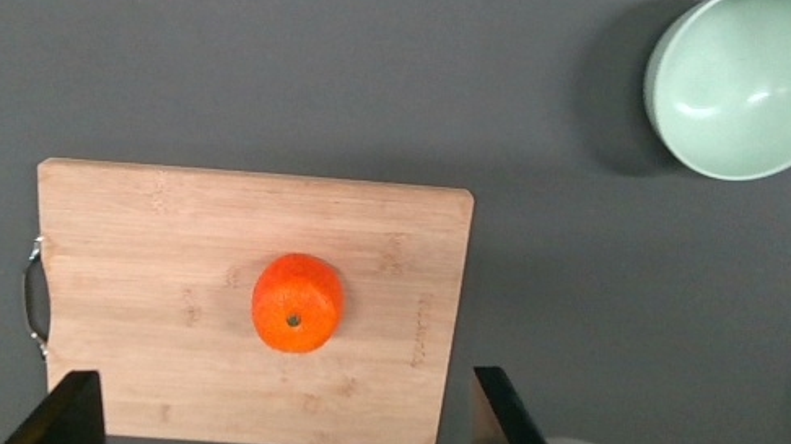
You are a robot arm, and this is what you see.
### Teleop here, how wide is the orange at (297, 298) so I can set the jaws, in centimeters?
6.5 cm.

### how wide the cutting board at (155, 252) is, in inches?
12.9 in.

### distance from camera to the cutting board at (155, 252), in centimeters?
49.3 cm.

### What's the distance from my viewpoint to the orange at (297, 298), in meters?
0.444 m.

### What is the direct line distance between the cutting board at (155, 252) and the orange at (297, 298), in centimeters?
12.6 cm.

